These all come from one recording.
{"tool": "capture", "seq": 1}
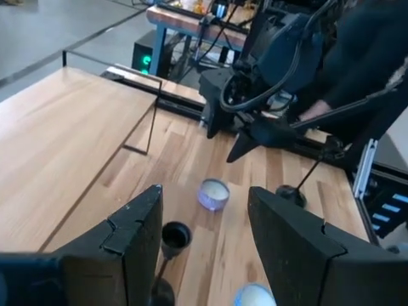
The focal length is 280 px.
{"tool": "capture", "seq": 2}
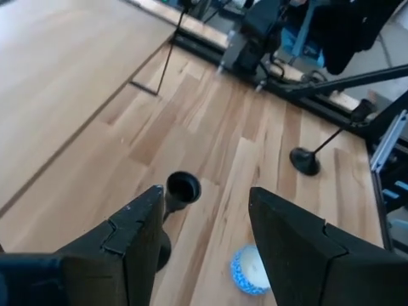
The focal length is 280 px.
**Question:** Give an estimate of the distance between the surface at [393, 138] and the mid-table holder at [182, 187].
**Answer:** It's about 638mm.

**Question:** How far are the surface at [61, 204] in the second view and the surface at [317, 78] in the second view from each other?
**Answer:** Just about 722mm.

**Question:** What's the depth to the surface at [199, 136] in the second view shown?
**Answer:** 536mm or so.

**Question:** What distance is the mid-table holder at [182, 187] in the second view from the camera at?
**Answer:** About 254mm from the camera.

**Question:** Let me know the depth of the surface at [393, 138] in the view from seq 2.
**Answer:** Its depth is about 684mm.

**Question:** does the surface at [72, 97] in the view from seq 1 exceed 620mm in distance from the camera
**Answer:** No

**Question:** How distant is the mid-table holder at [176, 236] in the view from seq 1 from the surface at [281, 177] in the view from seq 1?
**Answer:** Roughly 460mm.

